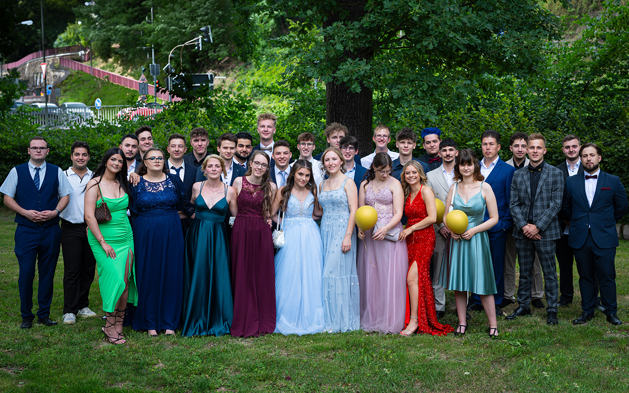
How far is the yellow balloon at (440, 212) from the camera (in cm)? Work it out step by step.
Endpoints: (438, 198), (438, 223)
True span ≈ 30.0 cm
Span in pixels = 223 - 198 = 25 px
Focal length ≈ 530 px
Distance = focal length * true span / span in pixels = 530 * 30.0 / 25 = 636.0 cm
